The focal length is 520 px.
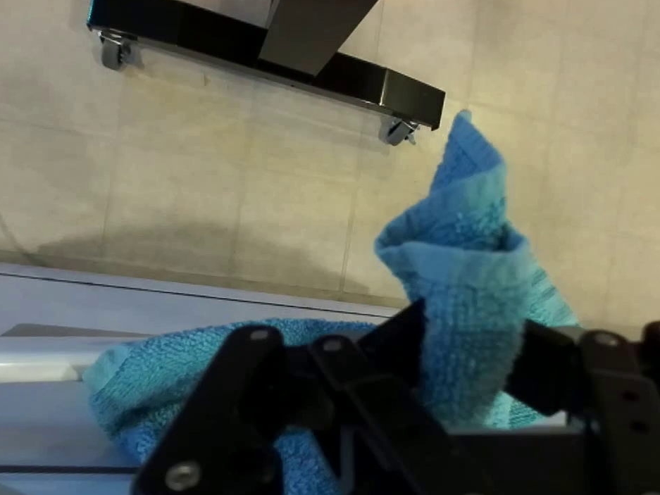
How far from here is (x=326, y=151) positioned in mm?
1069

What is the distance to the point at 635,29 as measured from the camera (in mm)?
1246

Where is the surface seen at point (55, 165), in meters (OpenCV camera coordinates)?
(-0.496, -0.148, 0.957)

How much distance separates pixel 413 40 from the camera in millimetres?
1101

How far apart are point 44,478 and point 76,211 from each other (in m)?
0.855

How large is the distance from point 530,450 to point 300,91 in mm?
1030

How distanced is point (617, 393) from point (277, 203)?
3.213 ft

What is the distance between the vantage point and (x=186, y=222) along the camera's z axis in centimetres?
101.4

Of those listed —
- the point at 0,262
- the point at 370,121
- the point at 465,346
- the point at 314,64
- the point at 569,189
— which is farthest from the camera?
the point at 569,189

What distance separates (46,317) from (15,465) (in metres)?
0.314

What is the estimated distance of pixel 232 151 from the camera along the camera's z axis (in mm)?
1028

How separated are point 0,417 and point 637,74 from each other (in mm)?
1446

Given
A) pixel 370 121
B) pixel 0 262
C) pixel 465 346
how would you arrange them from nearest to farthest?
1. pixel 465 346
2. pixel 0 262
3. pixel 370 121

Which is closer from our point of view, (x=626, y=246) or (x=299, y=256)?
(x=299, y=256)

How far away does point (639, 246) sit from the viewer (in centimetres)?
125.9

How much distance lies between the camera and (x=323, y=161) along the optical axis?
3.504ft

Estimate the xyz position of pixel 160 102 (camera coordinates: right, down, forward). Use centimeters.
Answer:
(-32.0, -27.4, 99.4)

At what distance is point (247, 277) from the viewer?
3.425ft

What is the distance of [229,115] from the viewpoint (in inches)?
40.29

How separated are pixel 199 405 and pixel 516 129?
120.0 cm

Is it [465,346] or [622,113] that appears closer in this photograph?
[465,346]

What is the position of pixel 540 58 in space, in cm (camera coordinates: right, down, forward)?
(48.7, -43.8, 118.1)

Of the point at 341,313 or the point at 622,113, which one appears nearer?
the point at 341,313
